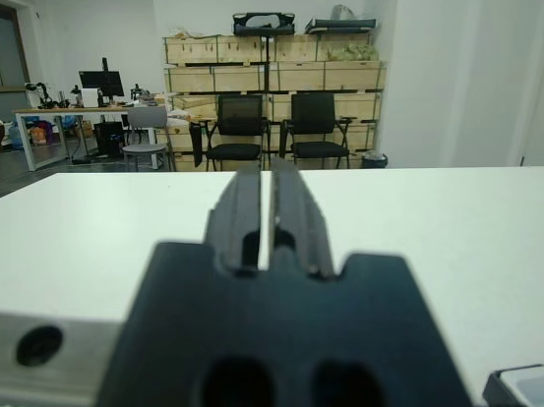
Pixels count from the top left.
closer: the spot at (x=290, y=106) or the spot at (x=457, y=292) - The spot at (x=457, y=292)
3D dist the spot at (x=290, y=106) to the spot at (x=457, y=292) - 275 centimetres
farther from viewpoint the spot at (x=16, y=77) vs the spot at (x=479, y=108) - The spot at (x=16, y=77)
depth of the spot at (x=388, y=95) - 259 centimetres
